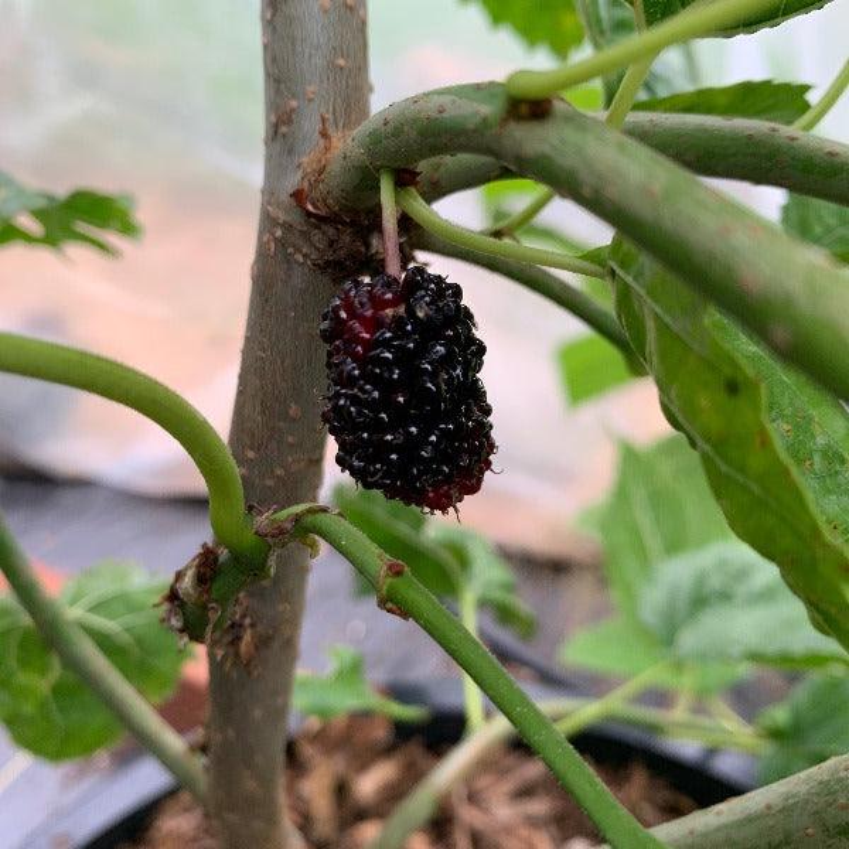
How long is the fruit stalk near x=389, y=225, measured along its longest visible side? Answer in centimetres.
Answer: about 1.2 cm
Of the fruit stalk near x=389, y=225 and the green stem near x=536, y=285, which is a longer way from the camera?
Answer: the green stem
